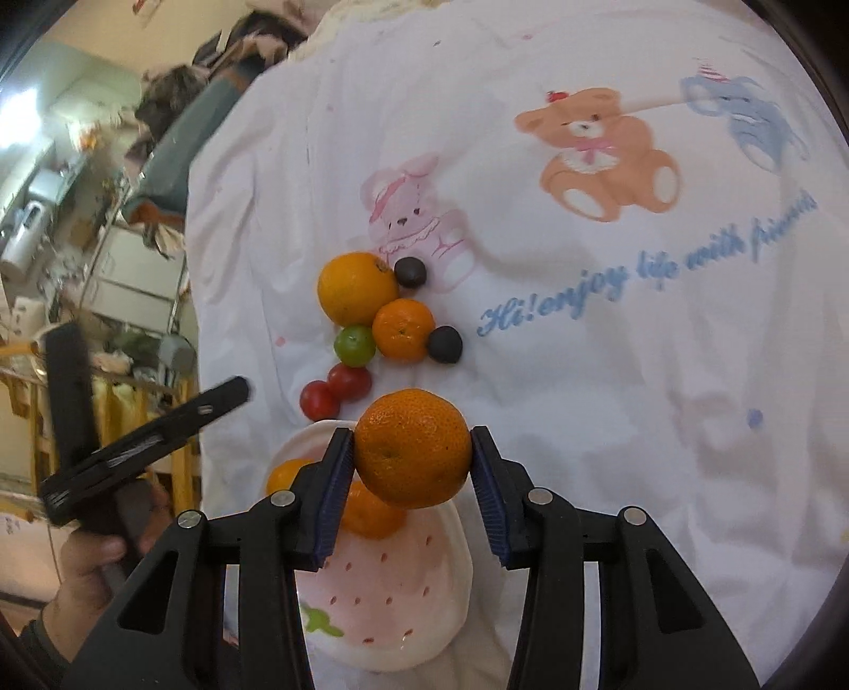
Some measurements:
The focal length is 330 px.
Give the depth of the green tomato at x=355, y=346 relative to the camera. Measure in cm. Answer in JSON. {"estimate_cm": 22.3}
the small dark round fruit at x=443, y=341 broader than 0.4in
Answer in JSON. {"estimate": true}
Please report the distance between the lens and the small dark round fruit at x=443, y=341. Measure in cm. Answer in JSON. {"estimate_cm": 20.6}
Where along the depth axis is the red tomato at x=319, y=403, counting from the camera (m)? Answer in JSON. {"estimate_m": 0.237}
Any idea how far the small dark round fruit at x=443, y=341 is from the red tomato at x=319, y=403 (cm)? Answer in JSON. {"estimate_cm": 10.5}
